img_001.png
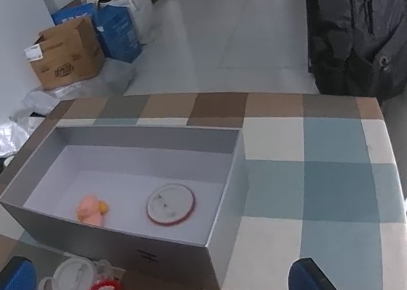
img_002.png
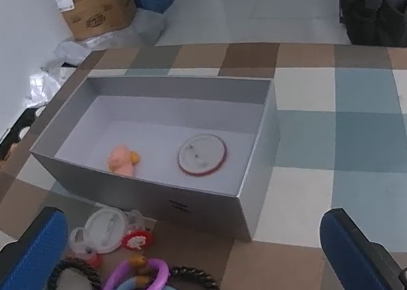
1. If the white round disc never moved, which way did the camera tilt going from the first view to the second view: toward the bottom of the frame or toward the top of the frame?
toward the bottom of the frame
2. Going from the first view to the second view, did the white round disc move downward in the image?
no
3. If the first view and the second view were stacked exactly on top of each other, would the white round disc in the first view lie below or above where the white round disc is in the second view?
below
